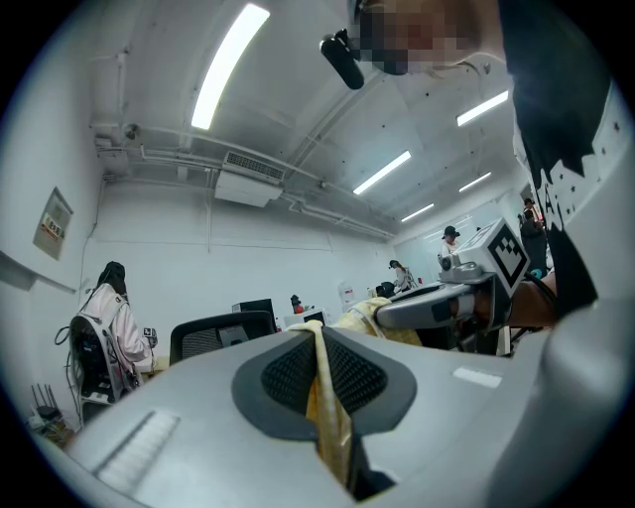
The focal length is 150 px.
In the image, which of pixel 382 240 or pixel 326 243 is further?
pixel 382 240

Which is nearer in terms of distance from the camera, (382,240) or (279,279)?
(279,279)

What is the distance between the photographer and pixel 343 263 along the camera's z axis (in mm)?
3841

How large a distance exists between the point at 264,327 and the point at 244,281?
1941 mm

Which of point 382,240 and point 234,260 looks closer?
point 234,260

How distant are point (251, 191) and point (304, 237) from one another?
4.820 ft

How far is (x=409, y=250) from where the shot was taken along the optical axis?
5.60m

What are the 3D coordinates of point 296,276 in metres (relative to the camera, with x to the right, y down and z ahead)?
(-0.409, 0.390, 2.771)

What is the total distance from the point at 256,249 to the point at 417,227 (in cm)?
590.6

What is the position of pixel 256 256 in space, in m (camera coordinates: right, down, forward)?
(-1.023, 0.015, 2.387)

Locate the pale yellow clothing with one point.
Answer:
(330, 426)

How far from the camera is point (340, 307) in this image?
325.2 cm

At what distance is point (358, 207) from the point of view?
4735 mm

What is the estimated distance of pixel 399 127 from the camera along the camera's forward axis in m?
2.22

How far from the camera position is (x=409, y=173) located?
3.54 m

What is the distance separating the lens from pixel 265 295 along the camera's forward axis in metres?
2.25

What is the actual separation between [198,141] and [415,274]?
7252mm

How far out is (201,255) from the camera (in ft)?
5.95
